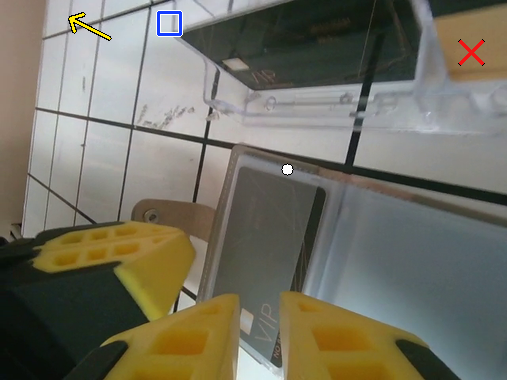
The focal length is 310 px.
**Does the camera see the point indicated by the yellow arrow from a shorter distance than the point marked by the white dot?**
no

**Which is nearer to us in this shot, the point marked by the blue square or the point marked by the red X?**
point marked by the red X

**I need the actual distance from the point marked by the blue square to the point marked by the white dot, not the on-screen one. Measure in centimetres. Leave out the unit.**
16.5

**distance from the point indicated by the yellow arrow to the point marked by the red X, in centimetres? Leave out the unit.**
44.0

